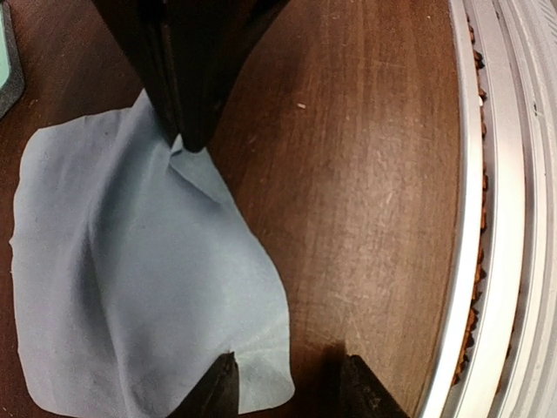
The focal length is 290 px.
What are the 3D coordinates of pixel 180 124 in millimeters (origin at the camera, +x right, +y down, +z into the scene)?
(-34, -30, 88)

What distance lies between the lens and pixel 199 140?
0.094 metres

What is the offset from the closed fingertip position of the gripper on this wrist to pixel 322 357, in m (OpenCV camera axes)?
(0.012, -0.002, 0.005)

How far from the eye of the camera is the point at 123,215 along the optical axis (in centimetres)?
10.1

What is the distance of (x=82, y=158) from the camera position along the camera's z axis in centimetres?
10.6

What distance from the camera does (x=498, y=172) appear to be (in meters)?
0.114

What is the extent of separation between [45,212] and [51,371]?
72 mm

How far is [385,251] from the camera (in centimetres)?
10.6

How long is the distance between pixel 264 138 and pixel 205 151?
0.023 m

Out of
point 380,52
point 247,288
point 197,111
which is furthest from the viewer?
point 380,52

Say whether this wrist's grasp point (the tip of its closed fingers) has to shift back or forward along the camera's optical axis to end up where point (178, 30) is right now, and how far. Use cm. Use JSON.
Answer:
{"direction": "back", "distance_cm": 4.0}

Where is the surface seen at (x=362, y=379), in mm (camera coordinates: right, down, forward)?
(22, 47, 74)

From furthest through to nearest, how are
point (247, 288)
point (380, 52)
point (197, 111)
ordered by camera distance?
point (380, 52)
point (247, 288)
point (197, 111)

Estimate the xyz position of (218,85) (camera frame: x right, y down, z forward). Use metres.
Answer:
(-0.021, -0.042, 0.084)

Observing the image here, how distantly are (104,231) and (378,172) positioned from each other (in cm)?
11.0

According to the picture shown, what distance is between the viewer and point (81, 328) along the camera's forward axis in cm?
9.4

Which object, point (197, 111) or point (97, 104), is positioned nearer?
point (197, 111)

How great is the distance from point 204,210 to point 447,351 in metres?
0.113

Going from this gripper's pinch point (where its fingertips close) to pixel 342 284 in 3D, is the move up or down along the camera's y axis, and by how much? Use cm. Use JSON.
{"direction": "up", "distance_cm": 2.9}

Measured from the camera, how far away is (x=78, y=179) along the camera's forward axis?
4.12 inches

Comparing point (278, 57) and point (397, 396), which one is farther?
point (278, 57)

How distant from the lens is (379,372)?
0.098m

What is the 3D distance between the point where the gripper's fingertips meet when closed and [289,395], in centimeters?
1.3

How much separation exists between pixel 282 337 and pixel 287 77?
0.342ft

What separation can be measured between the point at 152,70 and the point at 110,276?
0.252ft

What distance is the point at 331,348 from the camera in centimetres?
9.9

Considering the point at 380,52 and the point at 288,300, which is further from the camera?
the point at 380,52
